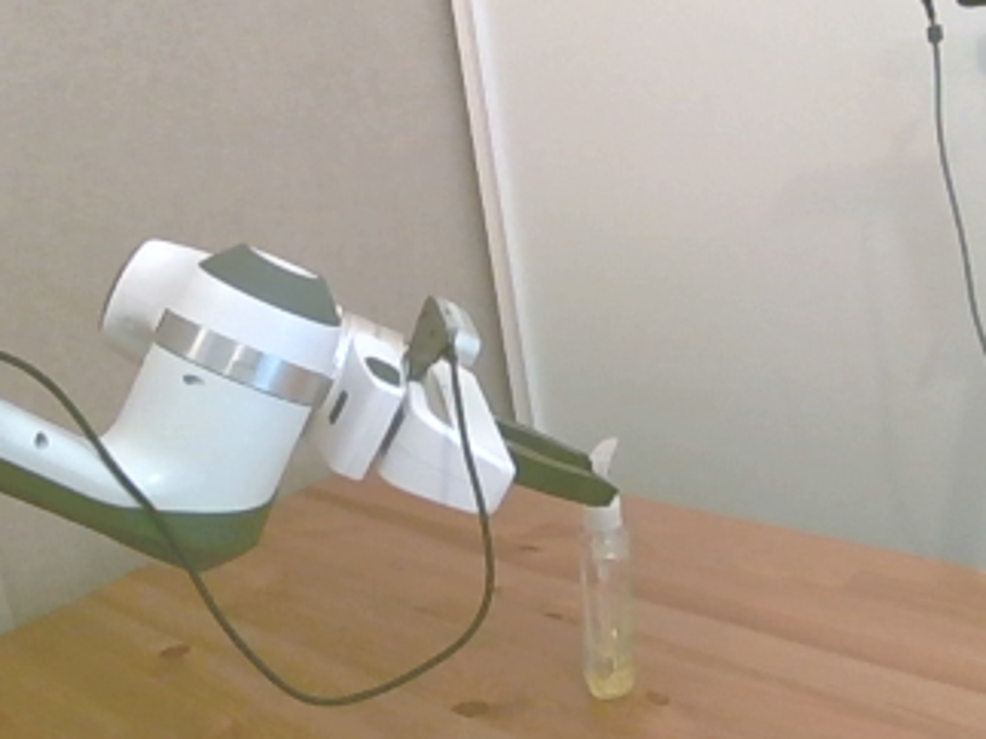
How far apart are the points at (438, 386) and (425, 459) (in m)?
0.115
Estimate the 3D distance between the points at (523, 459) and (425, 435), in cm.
10.8
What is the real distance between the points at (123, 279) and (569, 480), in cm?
31.7
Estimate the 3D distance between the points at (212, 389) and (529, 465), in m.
0.242
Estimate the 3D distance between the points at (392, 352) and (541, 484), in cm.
14.0
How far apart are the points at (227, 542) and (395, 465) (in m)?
0.110
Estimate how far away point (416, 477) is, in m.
0.720
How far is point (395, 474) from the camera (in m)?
0.721
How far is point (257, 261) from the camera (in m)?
0.666
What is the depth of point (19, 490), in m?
0.579
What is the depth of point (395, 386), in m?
0.725
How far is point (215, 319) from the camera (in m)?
0.644
